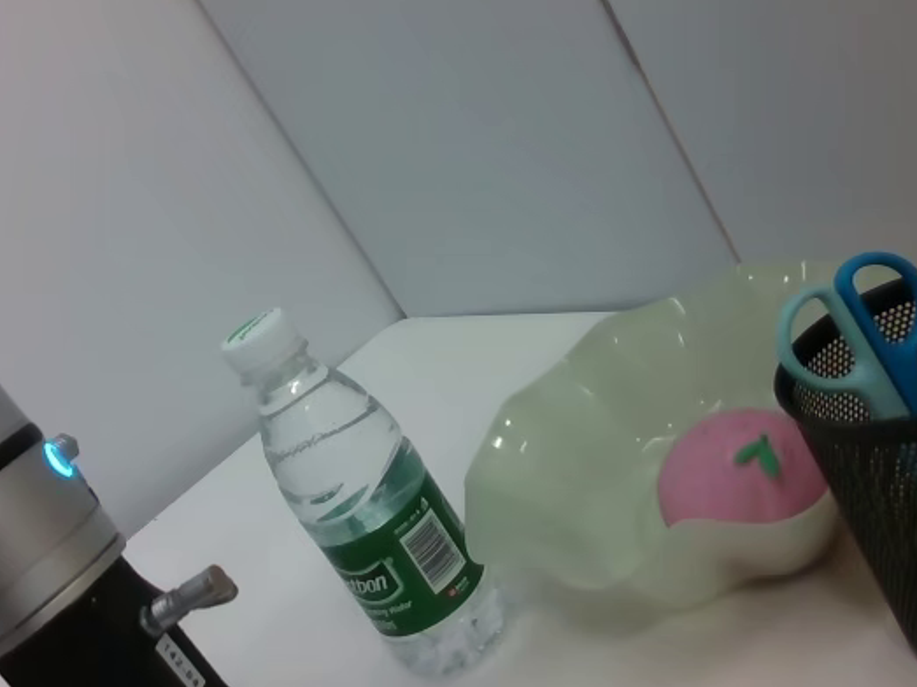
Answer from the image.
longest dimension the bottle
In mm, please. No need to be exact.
About 181 mm.
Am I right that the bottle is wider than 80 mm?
Nope.
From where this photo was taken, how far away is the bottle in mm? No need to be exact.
About 444 mm.
